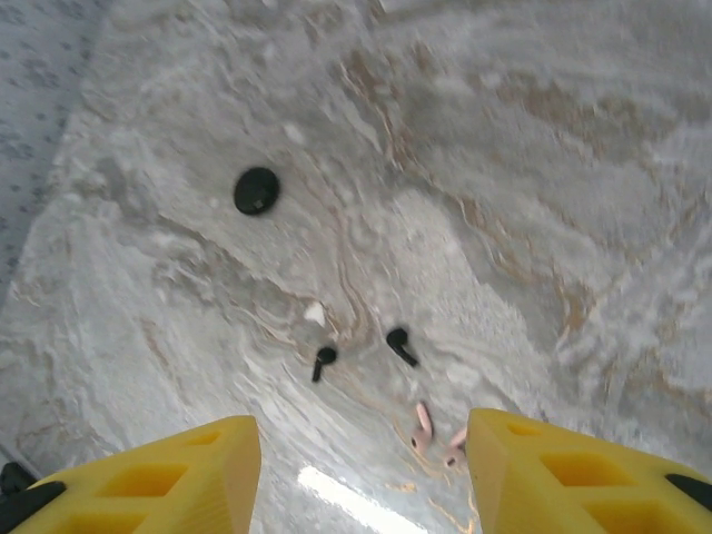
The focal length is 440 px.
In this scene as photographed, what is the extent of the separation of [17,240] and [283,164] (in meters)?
0.514

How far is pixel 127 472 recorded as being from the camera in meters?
0.069

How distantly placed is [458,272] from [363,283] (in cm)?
7.9

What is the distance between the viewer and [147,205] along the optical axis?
0.507 meters

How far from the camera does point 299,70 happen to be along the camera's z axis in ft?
1.418

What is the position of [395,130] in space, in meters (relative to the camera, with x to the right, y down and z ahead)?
(0.031, -0.115, 0.367)

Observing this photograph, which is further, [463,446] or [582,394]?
[463,446]

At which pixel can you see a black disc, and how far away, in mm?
(257, 190), 403 mm

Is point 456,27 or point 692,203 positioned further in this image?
point 456,27

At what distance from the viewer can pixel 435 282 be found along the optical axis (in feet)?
1.069

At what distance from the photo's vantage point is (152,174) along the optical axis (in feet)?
1.682

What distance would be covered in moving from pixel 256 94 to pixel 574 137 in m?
0.315

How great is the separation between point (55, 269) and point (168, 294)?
9.17 inches

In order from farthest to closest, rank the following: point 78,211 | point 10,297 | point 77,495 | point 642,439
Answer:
point 10,297 > point 78,211 > point 642,439 > point 77,495

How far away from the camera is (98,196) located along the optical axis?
55.9 cm

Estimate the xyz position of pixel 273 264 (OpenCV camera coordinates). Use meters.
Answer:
(-0.078, -0.002, 0.402)

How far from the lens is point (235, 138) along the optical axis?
458 millimetres

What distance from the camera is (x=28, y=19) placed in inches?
23.99
